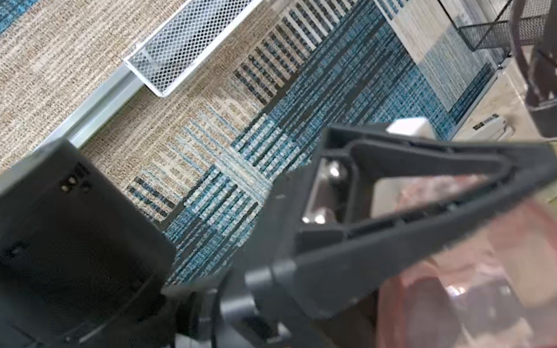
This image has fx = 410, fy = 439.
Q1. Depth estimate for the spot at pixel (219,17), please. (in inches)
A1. 22.9

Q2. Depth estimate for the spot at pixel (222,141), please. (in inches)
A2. 25.7

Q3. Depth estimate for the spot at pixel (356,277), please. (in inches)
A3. 4.2

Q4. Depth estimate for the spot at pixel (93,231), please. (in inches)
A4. 6.4

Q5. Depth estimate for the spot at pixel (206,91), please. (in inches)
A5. 25.1

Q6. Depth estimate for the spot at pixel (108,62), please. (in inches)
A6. 23.8

